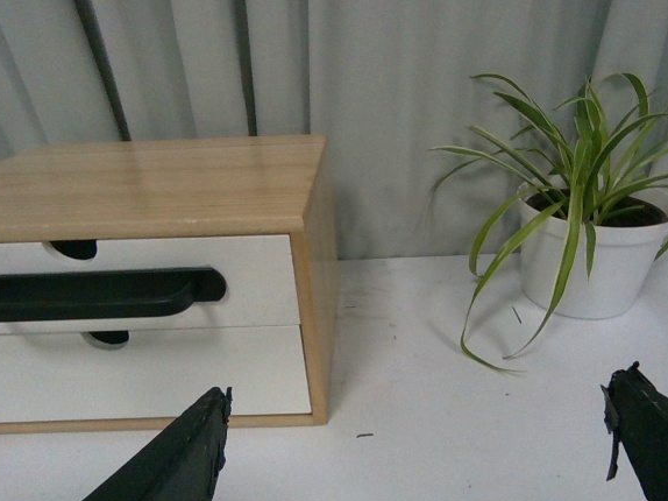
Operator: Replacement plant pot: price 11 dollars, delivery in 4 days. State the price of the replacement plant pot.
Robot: 11 dollars
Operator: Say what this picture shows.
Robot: A wooden cabinet with white drawer fronts and a potted plant sit on a white surface in front of a light grey curtain, with dark gripper fingers at the bottom edge.
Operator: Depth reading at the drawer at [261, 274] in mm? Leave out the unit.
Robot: 348
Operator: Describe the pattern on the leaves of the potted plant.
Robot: The long green leaves have paler stripes running along their length.
